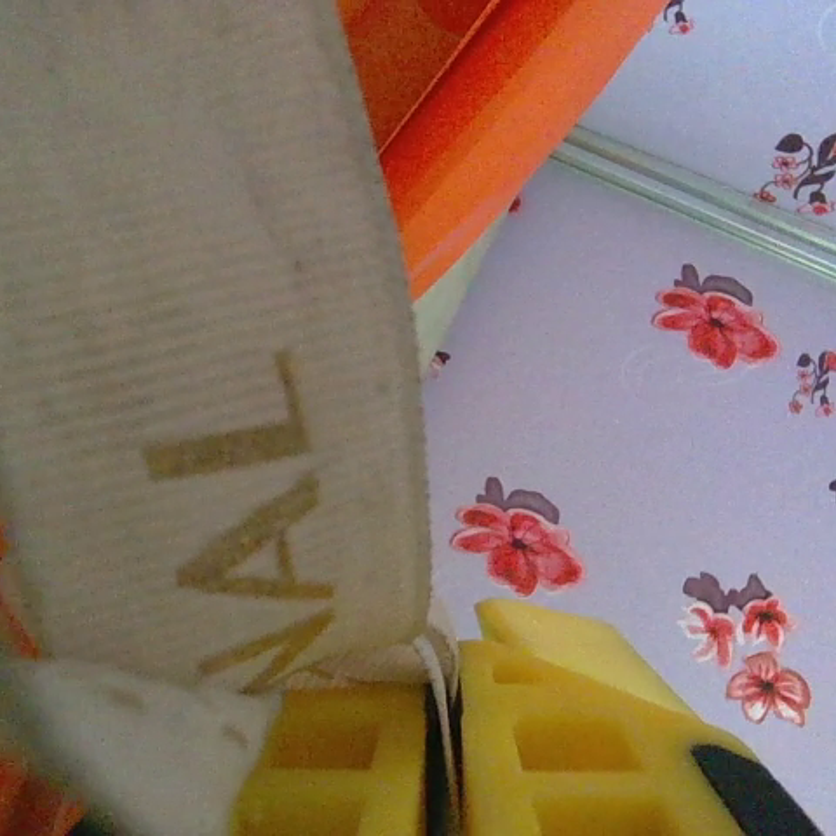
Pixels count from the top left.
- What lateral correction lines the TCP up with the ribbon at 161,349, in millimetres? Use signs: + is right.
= -23
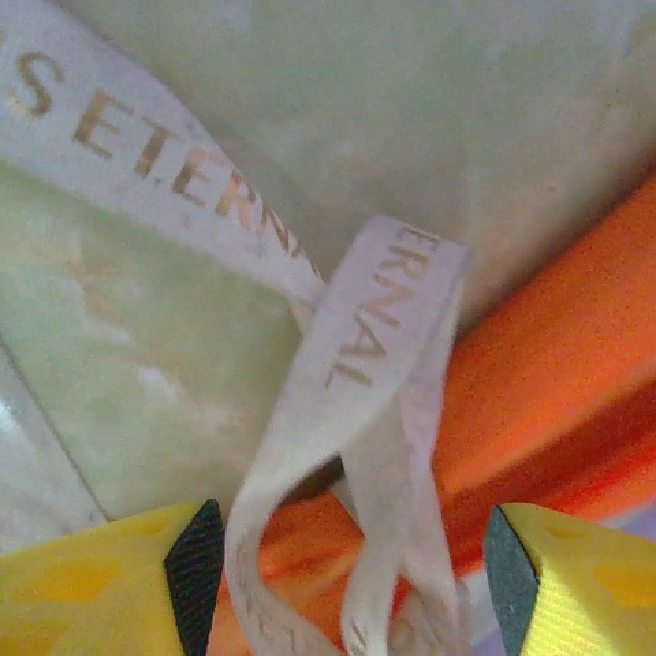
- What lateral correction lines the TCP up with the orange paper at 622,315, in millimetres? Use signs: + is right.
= +78
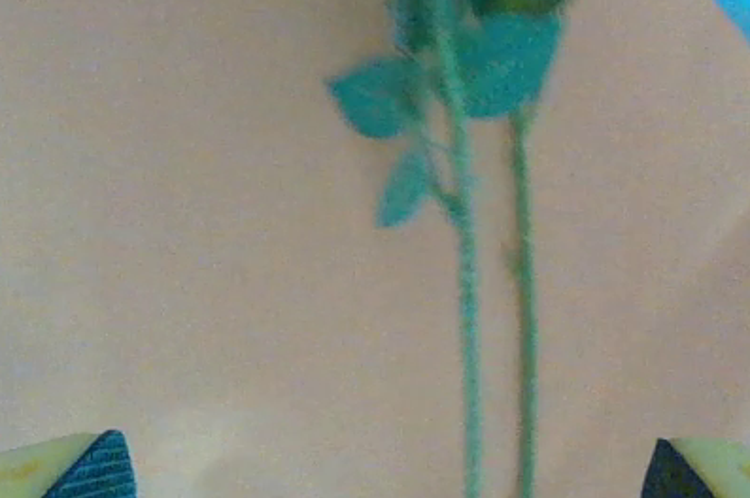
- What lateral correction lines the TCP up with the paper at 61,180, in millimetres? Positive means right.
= -98
